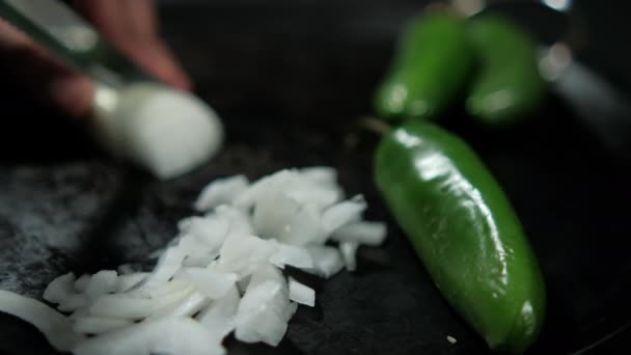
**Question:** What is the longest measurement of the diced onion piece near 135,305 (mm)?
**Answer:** Somewhere around 27 mm.

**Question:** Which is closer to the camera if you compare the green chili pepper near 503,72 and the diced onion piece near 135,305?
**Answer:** That's the diced onion piece.

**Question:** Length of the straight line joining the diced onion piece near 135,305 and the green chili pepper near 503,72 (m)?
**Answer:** 0.173 m or so.

